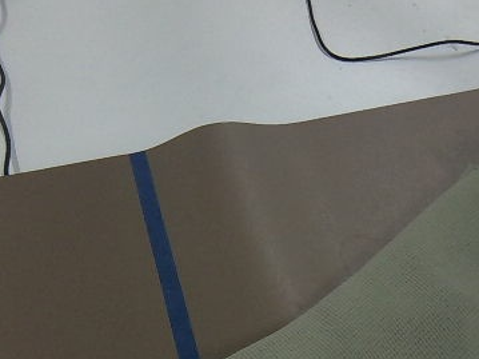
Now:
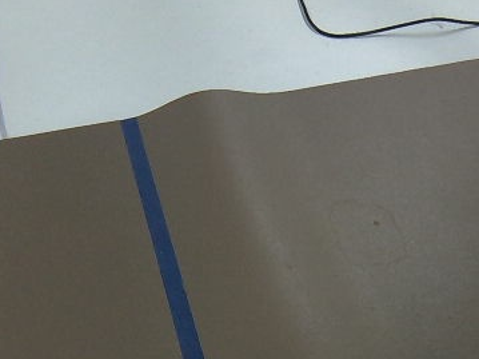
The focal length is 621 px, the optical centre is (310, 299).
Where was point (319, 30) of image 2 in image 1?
[332, 53]
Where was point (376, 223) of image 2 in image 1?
[389, 259]
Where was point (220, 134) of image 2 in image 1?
[230, 167]
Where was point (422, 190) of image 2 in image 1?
[436, 224]
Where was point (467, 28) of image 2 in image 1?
out of view
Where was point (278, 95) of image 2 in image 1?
[289, 126]
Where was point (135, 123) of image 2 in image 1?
[144, 157]
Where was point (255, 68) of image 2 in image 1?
[267, 94]
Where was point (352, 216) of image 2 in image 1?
[364, 252]
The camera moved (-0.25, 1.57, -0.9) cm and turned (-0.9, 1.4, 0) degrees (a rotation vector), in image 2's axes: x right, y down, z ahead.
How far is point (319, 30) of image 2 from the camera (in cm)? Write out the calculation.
Same point in image 1: (332, 53)
Lens distortion: small
Without the rotation = (332, 53) rotated by (0.9, -1.4, 0) degrees = (317, 42)
Shift in y = 42 - 30 = 12 px
Pixels from centre = 42 - 299 = -257 px
Depth = (focal length · move down - pixels from centre · move ahead) / shift = (621 · 1.57 - (-257) · (-0.9)) / 12 = (974.97 - 231.3) / 12 = 743.67 / 12 = 62.0 cm
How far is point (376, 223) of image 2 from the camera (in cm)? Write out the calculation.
Same point in image 1: (389, 259)
Lens distortion: small
Without the rotation = (389, 259) rotated by (0.9, -1.4, 0) degrees = (374, 249)
Shift in y = 249 - 223 = 26 px
Pixels from centre = 249 - 299 = -50 px
Depth = (focal length · move down - pixels from centre · move ahead) / shift = (621 · 1.57 - (-50) · (-0.9)) / 26 = (974.97 - 45) / 26 = 929.97 / 26 = 35.8 cm
